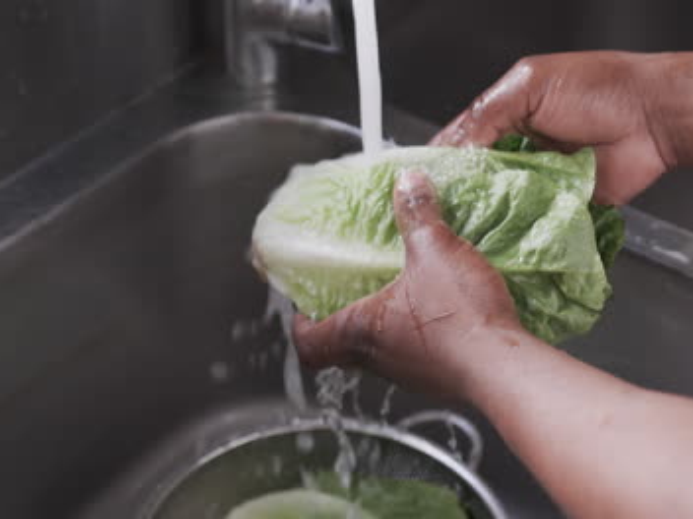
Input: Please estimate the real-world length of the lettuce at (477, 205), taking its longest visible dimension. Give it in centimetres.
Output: 23.0cm.
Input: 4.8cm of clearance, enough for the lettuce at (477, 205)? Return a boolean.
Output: False
